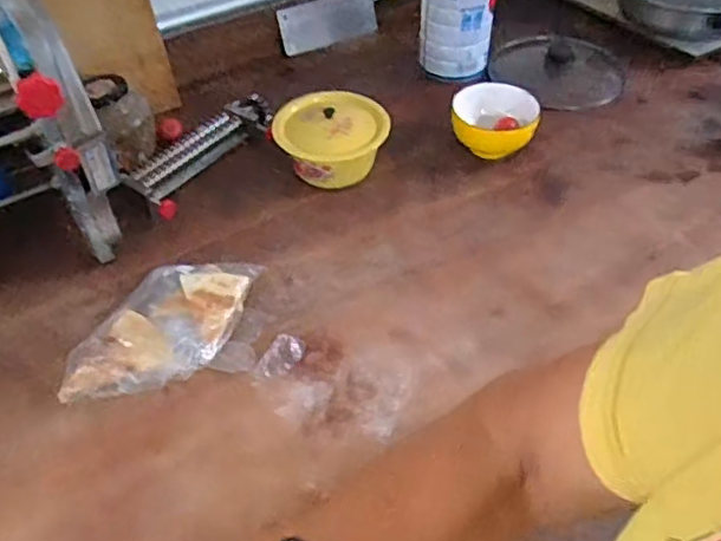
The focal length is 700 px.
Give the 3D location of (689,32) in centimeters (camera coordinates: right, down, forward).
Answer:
(58.5, -42.3, 125.7)

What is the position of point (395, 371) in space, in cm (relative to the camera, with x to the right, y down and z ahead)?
(4.2, 12.3, 84.7)

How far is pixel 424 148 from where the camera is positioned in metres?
1.132

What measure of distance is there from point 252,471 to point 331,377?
0.482 feet

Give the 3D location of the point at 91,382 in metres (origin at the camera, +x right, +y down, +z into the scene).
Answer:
(-0.312, 0.130, 0.800)

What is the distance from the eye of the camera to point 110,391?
31.73 inches

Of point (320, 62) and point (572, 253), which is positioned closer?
point (572, 253)

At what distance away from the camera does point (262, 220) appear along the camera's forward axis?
1.042 metres

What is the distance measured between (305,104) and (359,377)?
44.4 cm

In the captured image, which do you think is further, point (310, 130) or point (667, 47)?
point (667, 47)

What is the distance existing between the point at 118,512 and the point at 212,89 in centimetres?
77.6

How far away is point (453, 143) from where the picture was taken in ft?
3.678

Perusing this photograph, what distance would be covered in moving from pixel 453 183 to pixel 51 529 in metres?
0.722

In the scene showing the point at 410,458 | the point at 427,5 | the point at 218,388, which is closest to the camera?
the point at 410,458

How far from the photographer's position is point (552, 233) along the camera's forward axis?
3.247 feet

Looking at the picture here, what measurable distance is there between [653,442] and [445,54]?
1048 millimetres

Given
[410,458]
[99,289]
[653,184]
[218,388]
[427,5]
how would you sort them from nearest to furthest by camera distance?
[410,458], [218,388], [99,289], [653,184], [427,5]

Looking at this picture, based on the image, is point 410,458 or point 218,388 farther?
point 218,388

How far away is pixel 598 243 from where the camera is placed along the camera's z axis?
963 mm

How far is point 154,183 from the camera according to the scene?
1.033 metres

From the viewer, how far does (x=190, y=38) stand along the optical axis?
1206 millimetres

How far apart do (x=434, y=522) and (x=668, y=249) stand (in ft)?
2.438

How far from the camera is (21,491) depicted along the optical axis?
748 mm
